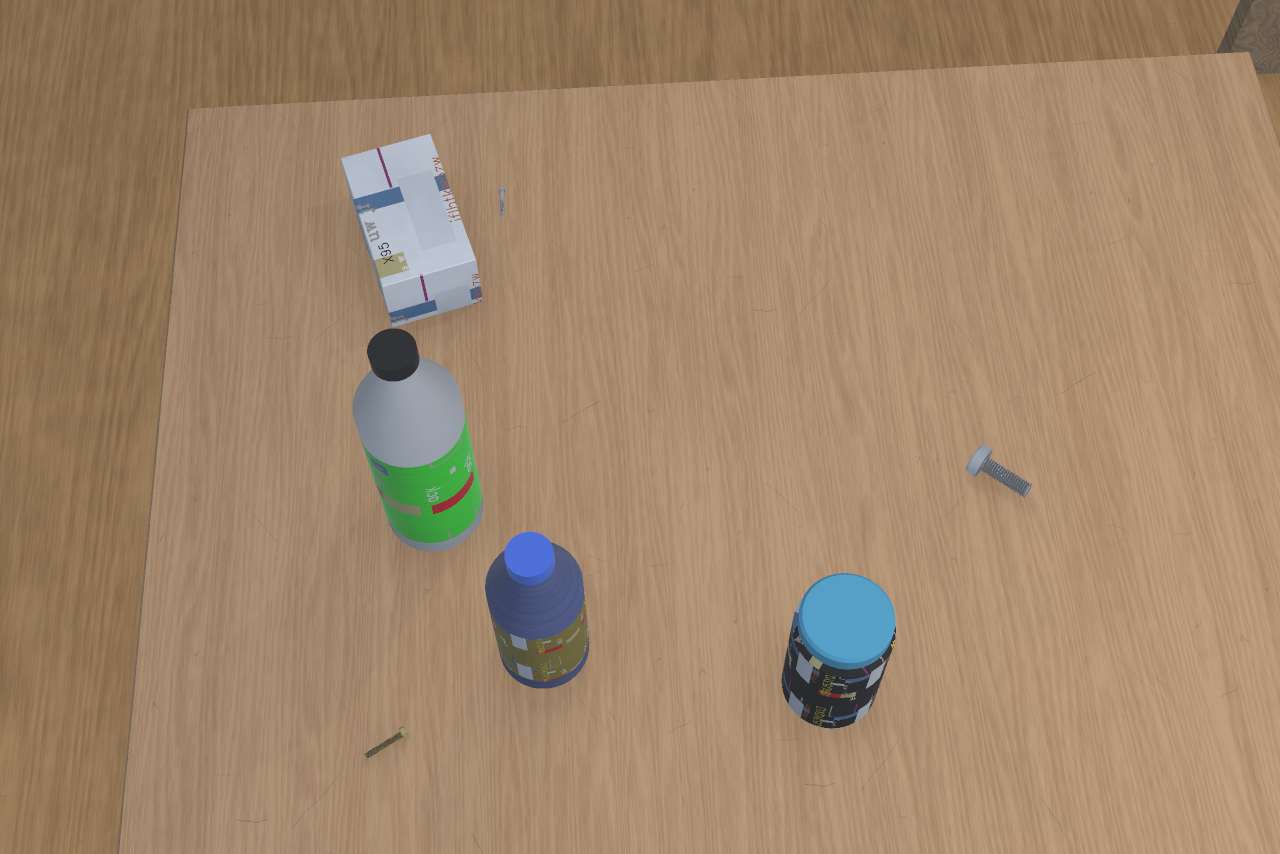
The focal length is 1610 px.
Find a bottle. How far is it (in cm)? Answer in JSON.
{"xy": [538, 611], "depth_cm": 99.2}
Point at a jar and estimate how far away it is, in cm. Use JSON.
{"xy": [838, 650], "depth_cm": 97.3}
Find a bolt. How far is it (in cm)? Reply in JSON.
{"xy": [996, 471], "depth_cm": 115.3}
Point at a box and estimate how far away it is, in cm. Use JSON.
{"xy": [412, 230], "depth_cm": 120.8}
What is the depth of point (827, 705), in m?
1.034
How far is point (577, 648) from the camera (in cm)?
106.1
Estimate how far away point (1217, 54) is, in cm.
135.9
